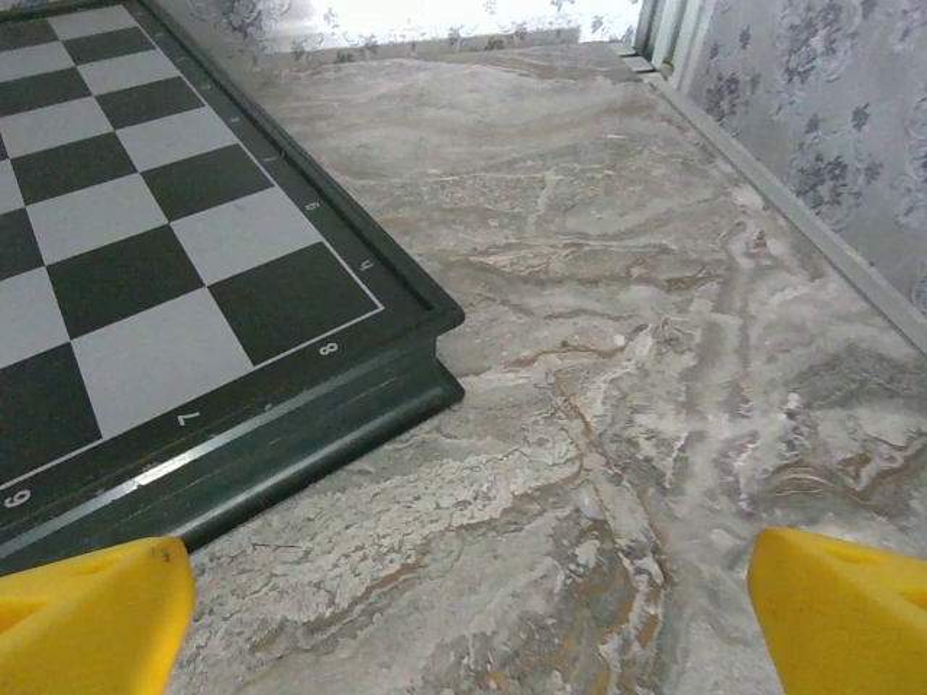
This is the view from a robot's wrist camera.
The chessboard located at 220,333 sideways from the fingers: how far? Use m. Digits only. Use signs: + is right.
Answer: -0.071
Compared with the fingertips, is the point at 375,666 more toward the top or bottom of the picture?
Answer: bottom
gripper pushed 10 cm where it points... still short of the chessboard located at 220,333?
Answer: no
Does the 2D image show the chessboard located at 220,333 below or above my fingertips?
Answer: above
